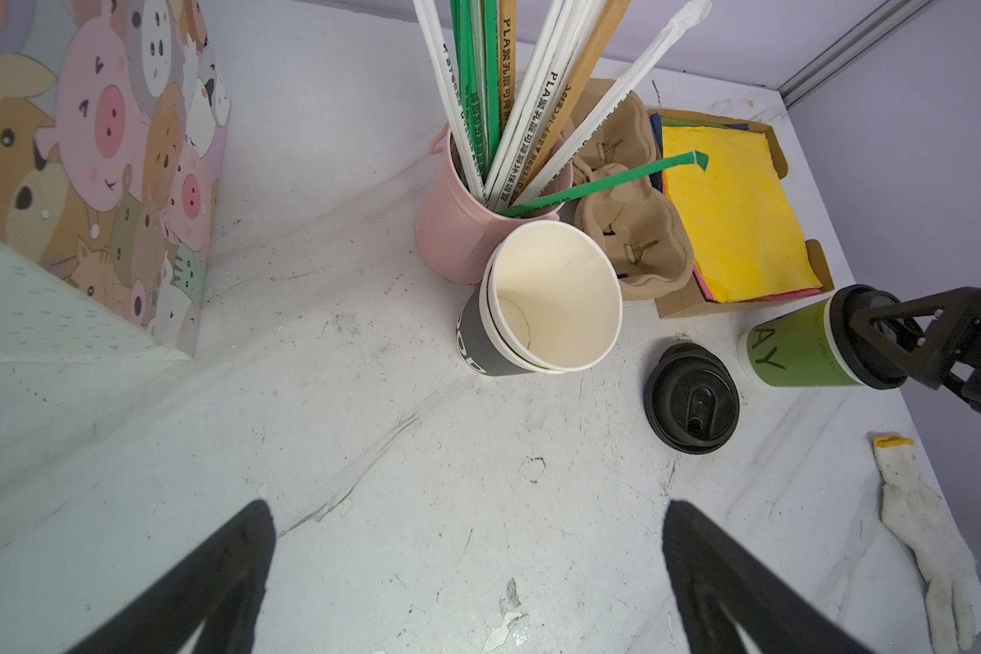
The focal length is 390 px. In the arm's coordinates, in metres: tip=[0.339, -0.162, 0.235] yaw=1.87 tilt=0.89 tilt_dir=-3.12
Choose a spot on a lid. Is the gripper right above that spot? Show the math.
Lid: at (859, 345)
Where the gripper would land: (383, 485)
Offset right in the image ≈ 0.382 m
Offset up in the image ≈ 0.102 m
Image right, in the arm's axes = (cos(yaw), sin(yaw)) = (cos(1.87), sin(1.87)) = (-0.295, 0.956)
Image up, in the arm's axes = (-sin(yaw), cos(yaw)) = (-0.956, -0.295)
Move = offset right * image right + offset up * image up = 0.382 * (-0.295, 0.956) + 0.102 * (-0.956, -0.295) = (-0.210, 0.335) m
Target = tip + move = (0.339, -0.162) + (-0.210, 0.335) = (0.129, 0.173) m
Distance to move = sqrt((-0.210)^2 + 0.335^2) = 0.395 m
Lined up (within 0.02 m)? 0.395 >= 0.02, so no
